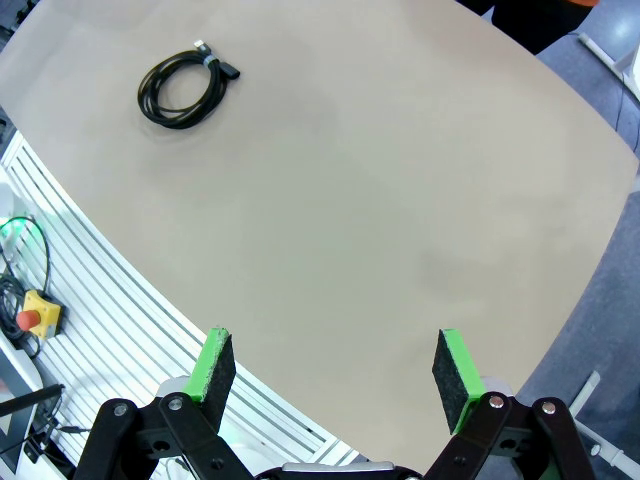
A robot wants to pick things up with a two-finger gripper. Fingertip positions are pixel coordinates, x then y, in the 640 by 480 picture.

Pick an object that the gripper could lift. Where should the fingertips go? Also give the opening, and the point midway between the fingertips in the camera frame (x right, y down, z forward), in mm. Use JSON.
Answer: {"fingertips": [[146, 126], [170, 102]], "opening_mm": 49, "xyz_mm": [-228, -186, 451]}

